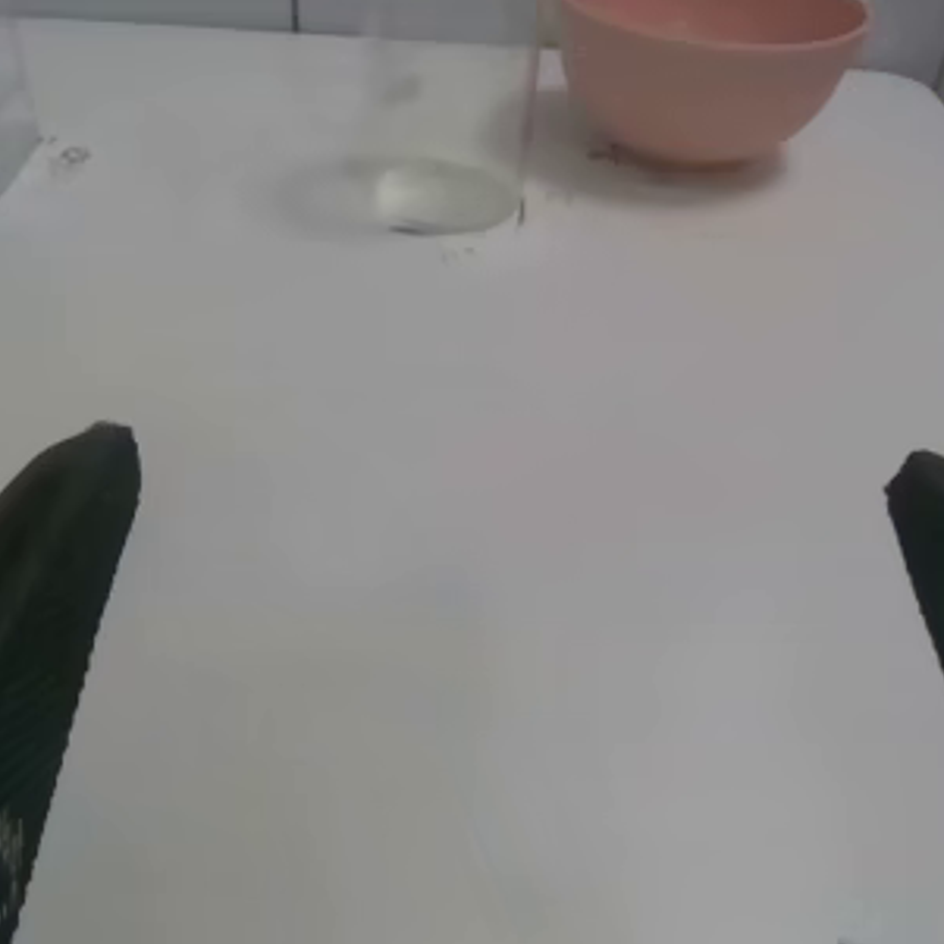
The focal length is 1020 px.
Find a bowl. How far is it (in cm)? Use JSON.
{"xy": [744, 14], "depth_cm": 53.4}
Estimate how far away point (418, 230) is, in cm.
45.0
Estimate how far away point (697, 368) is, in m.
0.383
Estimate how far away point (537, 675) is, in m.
0.274
